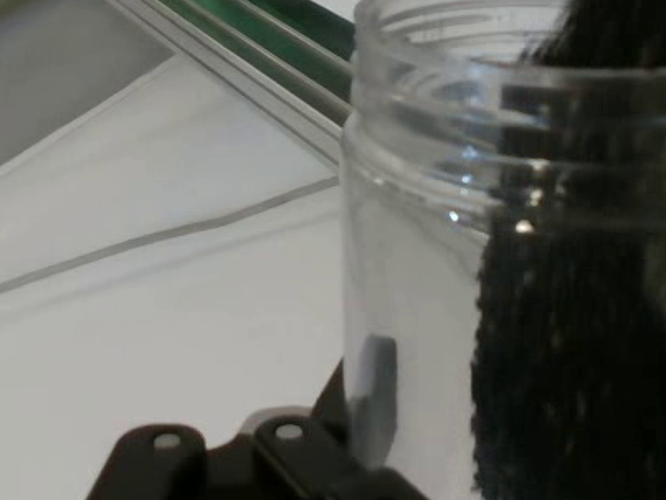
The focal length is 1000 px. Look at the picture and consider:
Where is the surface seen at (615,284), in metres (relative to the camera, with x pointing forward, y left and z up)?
(0.125, -0.035, -0.004)

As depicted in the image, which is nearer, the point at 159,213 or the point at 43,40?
the point at 159,213

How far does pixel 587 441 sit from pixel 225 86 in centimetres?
75.1

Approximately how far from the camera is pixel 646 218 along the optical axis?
0.122 m

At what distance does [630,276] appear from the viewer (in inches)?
4.91

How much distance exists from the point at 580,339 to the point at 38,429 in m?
0.607

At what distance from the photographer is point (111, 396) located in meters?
0.682

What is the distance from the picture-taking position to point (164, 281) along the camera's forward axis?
0.741 metres

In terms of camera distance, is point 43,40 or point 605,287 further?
point 43,40

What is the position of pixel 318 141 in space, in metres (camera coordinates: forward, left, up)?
(0.727, 0.011, 0.080)

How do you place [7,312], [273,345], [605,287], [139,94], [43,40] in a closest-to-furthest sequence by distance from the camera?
[605,287], [273,345], [7,312], [139,94], [43,40]

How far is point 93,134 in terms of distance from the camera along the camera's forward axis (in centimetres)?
88.0

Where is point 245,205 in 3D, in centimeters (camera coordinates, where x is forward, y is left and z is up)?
(77.1, 6.8, 3.5)

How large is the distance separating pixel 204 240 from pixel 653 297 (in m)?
0.648

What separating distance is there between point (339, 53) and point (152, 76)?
247mm

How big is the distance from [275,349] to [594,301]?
21.83 inches

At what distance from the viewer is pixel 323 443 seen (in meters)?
0.136

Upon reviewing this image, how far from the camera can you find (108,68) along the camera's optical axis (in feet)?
3.086

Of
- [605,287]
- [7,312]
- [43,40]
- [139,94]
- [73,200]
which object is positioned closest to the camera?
[605,287]

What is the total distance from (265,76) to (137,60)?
0.240 metres

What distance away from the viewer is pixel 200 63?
864 mm

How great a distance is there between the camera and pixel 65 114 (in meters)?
0.908

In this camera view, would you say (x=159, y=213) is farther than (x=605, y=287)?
Yes
